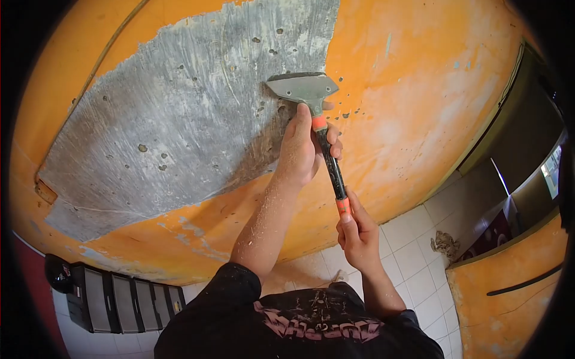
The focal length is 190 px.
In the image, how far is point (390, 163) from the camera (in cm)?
58.6

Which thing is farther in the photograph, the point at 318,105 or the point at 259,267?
the point at 259,267

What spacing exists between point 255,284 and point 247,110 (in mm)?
321

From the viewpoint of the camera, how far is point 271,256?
34.9 centimetres

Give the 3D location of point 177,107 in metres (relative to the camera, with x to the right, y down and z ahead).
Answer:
(-0.162, -0.111, 0.206)

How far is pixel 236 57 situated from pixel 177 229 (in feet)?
1.72

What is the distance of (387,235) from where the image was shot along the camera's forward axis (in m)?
1.48

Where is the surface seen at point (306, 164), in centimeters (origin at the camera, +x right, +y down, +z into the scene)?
(2.2, -3.2, 26.9)

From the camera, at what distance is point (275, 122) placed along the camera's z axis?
0.982 ft

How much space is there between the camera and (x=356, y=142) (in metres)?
0.42

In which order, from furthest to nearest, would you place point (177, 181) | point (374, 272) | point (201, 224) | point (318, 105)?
point (201, 224) > point (177, 181) > point (374, 272) > point (318, 105)

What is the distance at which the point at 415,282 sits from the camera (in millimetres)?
1216

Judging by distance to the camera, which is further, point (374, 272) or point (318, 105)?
point (374, 272)

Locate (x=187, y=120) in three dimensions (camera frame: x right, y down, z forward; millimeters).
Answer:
(-155, -99, 231)

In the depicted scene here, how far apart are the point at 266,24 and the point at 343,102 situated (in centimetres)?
19.7

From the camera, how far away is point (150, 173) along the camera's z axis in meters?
0.28

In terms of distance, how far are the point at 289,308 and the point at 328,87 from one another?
1.249 feet

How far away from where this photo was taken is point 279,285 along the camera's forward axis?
4.482 feet

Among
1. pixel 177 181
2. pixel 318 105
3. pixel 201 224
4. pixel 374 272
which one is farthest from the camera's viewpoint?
pixel 201 224

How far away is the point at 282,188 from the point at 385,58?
0.29 m

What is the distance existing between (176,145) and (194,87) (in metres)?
0.11

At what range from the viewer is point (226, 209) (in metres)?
0.49

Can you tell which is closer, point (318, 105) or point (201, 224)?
point (318, 105)
